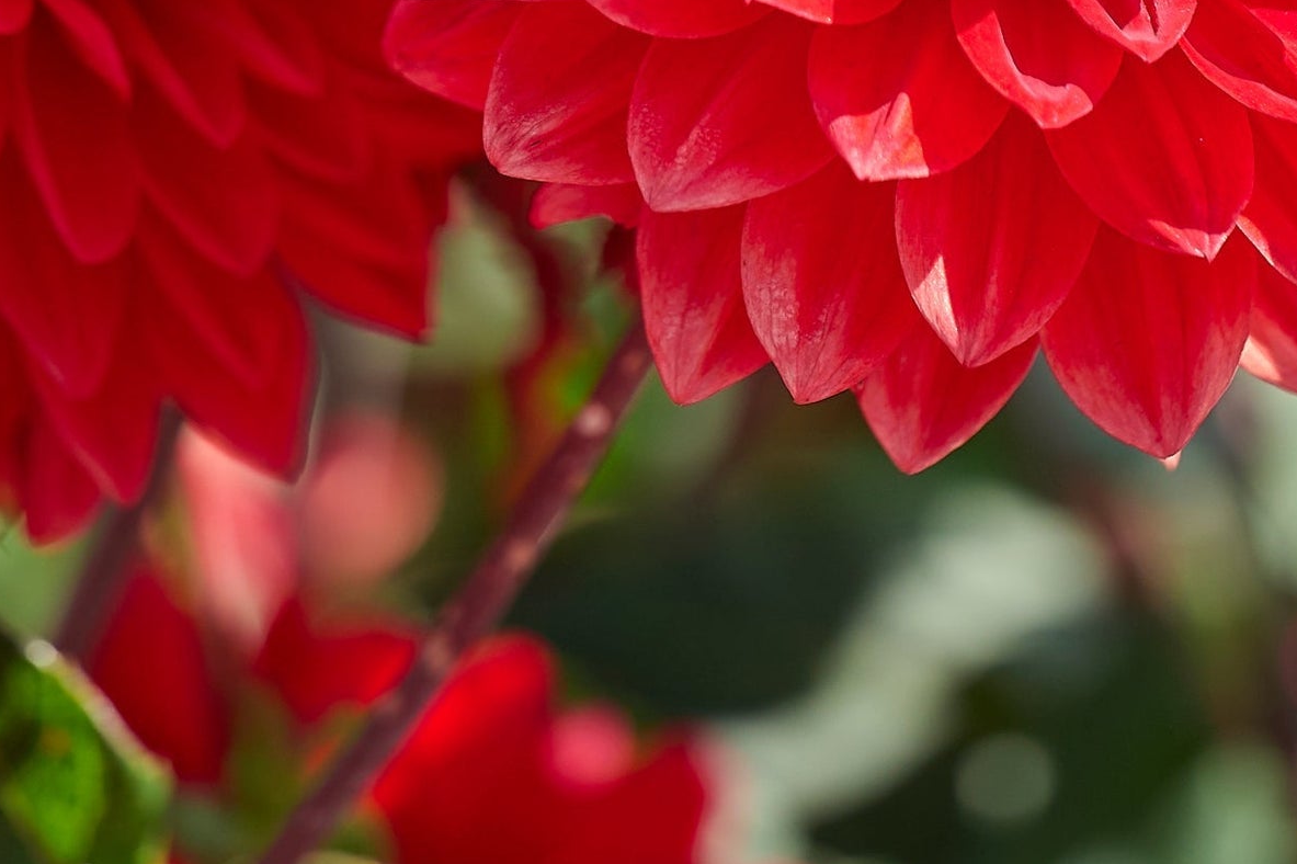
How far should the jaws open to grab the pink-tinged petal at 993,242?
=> Probably around 1.5 cm.
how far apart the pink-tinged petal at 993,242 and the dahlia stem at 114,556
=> I get 10.5 cm.
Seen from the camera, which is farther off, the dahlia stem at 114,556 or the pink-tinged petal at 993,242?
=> The dahlia stem is deeper.
